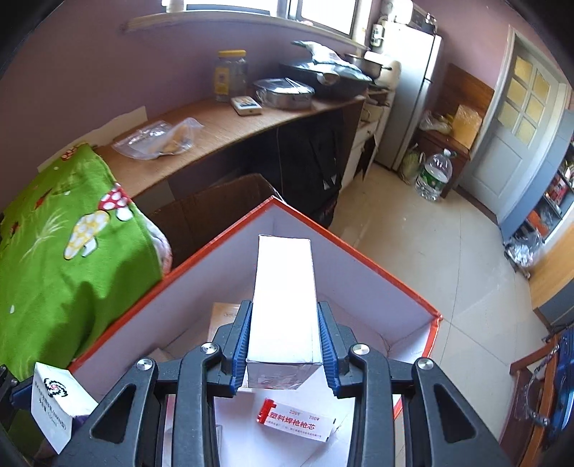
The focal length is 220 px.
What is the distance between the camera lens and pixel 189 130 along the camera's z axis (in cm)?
30.4

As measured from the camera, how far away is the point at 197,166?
0.635m

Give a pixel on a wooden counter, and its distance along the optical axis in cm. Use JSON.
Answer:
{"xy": [233, 133], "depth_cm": 35.7}

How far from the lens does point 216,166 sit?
0.696 metres

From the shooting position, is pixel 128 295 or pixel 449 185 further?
pixel 449 185

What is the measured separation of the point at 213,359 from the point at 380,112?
127.8 centimetres

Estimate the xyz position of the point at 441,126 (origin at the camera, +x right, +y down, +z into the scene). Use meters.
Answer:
(1.238, -0.948, 1.199)

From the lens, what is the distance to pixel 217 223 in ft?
1.577

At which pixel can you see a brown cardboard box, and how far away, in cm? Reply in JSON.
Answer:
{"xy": [222, 205], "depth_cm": 46.4}

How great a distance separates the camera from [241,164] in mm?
767

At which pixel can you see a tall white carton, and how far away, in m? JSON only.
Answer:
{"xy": [283, 287], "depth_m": 0.115}

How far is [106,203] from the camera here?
16.8 centimetres

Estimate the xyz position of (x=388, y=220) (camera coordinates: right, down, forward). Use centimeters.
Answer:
(63.8, -16.7, 123.0)

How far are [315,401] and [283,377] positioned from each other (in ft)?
0.541

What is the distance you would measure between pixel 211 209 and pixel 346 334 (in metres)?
0.427

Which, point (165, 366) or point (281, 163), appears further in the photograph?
point (281, 163)

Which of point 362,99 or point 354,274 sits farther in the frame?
point 362,99

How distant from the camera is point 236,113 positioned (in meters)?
0.425

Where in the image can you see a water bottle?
(434, 176)

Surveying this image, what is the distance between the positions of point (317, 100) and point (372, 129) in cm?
70.7

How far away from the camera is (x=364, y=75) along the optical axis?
1.738 feet
